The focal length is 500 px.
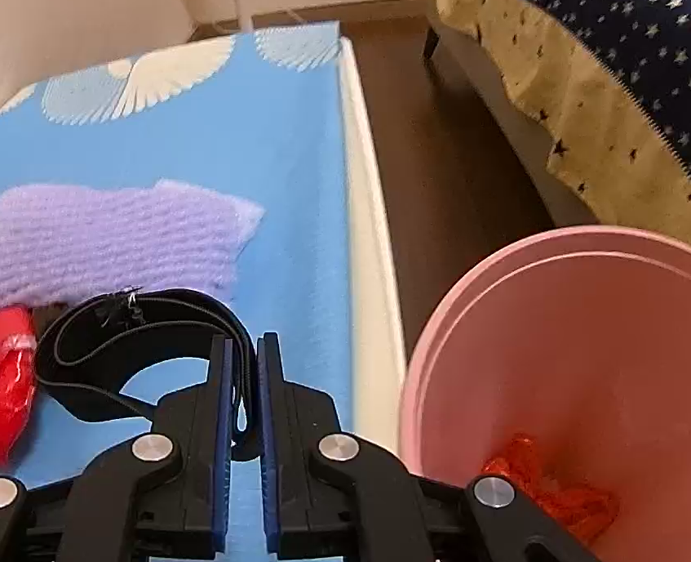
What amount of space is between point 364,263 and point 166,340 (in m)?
0.161

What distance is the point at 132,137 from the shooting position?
0.423m

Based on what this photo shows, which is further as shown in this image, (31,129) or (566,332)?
(31,129)

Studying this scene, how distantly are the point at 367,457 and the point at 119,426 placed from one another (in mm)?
177

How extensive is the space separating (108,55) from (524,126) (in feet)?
2.692

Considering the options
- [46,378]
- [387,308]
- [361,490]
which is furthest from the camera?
[387,308]

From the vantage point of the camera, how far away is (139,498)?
0.220 feet

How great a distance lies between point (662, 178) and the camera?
332 mm

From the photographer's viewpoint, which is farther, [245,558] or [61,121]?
[61,121]

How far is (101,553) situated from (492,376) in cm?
30.9

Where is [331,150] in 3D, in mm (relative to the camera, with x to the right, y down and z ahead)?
(-8, -89, 337)

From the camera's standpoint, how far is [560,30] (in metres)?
0.442

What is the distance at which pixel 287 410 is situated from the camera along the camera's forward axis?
0.092 meters

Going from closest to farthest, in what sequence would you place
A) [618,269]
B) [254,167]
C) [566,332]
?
[618,269] → [566,332] → [254,167]

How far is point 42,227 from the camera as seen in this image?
236mm

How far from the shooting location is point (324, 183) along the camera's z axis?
0.314 metres

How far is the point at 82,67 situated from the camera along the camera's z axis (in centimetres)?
78.1

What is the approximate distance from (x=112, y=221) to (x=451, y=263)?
1.992 feet

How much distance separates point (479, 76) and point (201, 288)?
2.374 feet

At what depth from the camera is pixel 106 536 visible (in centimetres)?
5.6

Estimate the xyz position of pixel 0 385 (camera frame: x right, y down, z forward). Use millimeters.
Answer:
(-150, 51, 182)

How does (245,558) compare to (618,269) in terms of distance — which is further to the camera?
(618,269)

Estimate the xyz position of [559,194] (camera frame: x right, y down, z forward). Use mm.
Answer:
(257, -95, 552)
